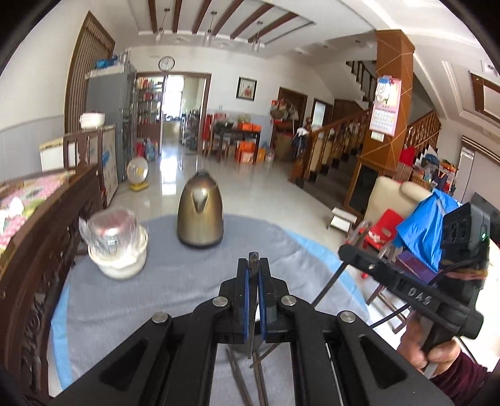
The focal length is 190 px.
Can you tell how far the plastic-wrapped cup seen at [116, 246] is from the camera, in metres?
Approx. 0.35 m.
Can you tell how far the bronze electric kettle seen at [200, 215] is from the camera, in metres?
Approx. 0.53 m.
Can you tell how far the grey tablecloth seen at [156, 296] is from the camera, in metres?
Approx. 0.39 m.
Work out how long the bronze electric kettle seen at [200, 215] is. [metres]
Approx. 0.23 m.
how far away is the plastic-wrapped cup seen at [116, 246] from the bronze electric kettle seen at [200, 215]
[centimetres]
Approx. 25 cm.
